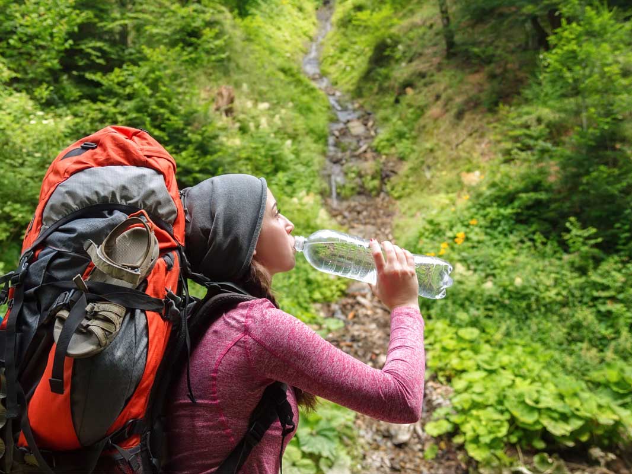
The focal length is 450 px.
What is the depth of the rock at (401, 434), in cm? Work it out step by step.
Endpoints: (388, 431), (414, 431)
Physical size ≈ 29.5 cm
Size in pixels = 414 - 388 = 26 px
Distance from the camera = focal length × physical size / size in pixels = 450 × 29.5 / 26 = 510.6 cm
